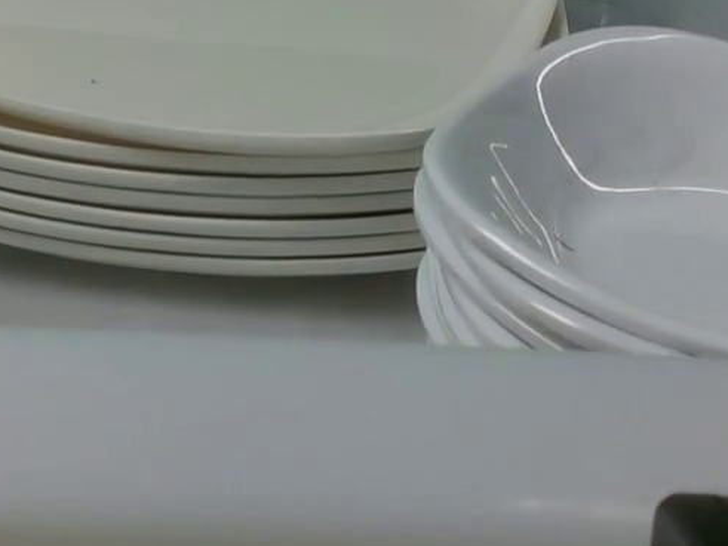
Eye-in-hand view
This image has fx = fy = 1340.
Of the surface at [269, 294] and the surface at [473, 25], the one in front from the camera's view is the surface at [269, 294].
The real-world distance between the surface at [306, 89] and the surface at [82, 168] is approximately 97mm.
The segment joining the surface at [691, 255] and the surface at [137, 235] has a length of 158mm.
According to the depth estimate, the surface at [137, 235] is 380mm from the camera.
